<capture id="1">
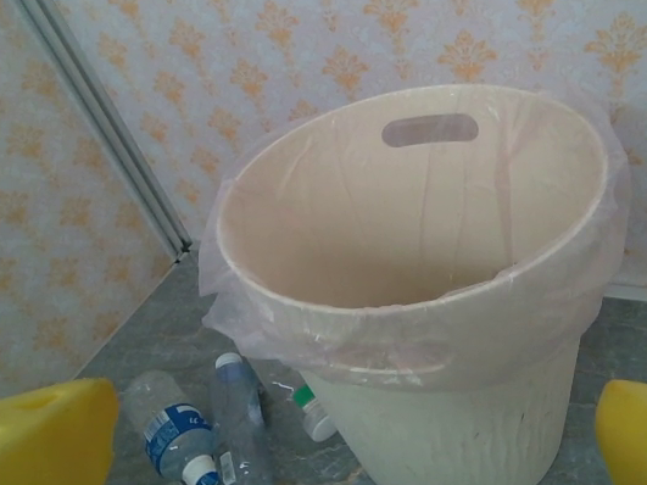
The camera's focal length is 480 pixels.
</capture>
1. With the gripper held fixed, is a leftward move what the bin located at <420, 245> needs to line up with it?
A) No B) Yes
B
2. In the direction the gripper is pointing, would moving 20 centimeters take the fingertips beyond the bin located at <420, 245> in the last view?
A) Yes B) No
B
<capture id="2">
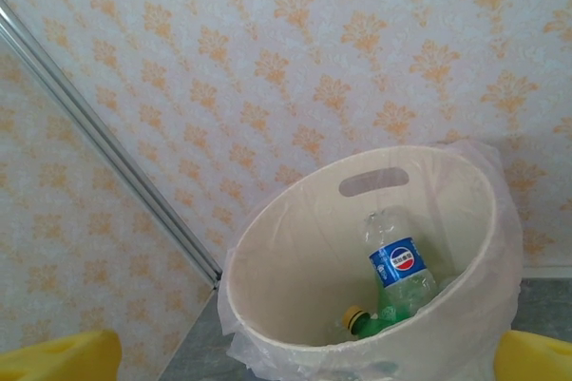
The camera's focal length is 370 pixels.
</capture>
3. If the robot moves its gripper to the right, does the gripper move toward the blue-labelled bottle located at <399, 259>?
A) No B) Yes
B
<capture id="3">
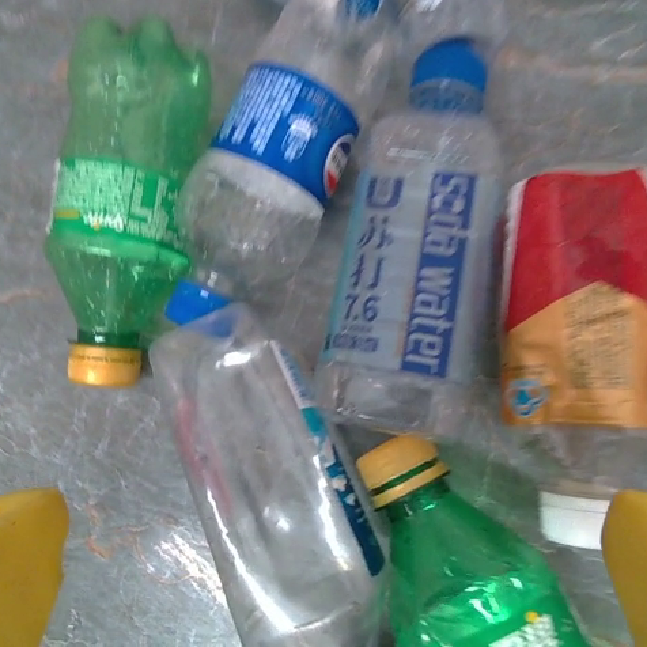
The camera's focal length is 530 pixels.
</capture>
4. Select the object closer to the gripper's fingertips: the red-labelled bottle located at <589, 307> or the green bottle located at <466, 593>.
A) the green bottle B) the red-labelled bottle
A
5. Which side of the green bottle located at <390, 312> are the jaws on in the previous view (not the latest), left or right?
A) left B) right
A
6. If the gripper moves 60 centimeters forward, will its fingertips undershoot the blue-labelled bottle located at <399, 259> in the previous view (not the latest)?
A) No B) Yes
A
